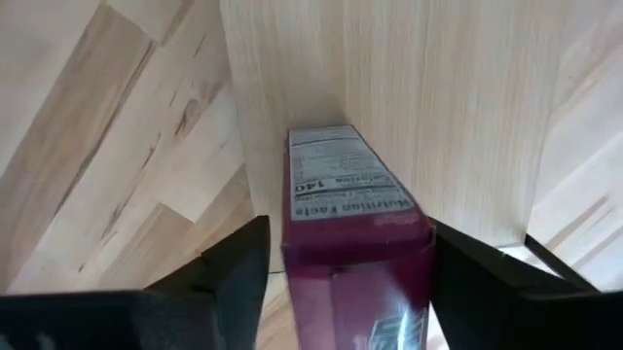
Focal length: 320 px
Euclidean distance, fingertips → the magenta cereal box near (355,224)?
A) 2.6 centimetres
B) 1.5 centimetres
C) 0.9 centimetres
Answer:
A
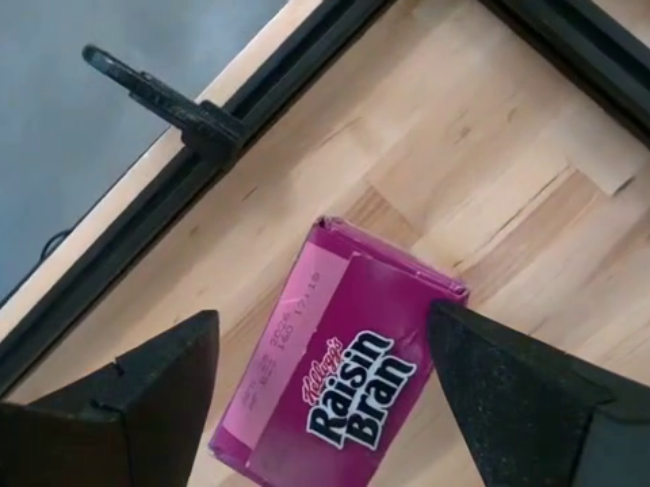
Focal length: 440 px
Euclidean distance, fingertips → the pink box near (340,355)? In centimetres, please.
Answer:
1.4 centimetres
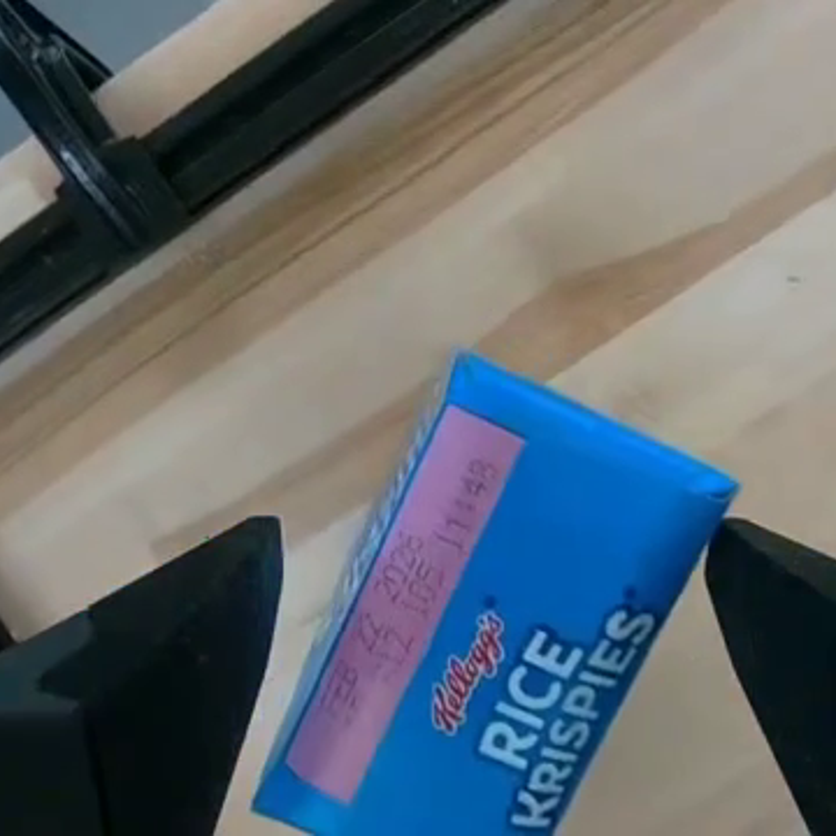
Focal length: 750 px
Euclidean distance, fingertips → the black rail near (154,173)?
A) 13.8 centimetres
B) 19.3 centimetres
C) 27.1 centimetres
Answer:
A
